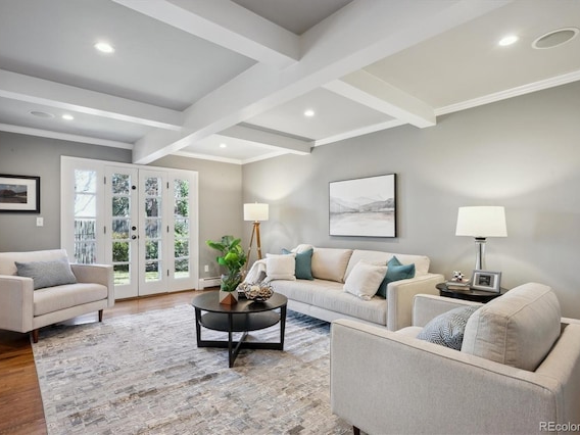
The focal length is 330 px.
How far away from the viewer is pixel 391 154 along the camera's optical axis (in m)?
4.05

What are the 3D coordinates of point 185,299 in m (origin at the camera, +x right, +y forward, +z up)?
(-1.64, 5.02, -1.28)

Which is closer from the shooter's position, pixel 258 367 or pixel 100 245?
pixel 258 367

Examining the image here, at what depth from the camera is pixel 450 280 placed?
3.19 metres

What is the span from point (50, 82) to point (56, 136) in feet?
6.54

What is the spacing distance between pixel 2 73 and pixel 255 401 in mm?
3197

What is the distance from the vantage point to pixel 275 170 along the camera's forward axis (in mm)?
5666

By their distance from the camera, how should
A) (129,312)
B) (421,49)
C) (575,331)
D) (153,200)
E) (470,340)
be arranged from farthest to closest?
1. (153,200)
2. (129,312)
3. (421,49)
4. (575,331)
5. (470,340)

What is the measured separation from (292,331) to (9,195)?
3954mm

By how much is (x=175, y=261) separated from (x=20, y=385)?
3.28 metres

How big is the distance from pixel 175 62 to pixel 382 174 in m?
2.69

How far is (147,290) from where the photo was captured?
524 centimetres

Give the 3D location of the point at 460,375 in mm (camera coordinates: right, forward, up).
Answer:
(654, 1281, -609)

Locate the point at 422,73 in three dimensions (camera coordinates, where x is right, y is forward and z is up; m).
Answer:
(1.07, 2.69, 1.18)

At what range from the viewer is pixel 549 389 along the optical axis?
3.59 ft

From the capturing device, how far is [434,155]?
365cm

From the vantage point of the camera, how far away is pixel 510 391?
116cm

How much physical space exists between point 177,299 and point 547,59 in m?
5.10

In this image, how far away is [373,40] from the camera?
180 cm

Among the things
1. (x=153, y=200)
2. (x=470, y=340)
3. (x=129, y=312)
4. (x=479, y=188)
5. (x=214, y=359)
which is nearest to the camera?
(x=470, y=340)

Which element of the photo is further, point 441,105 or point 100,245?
point 100,245

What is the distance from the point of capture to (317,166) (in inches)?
195
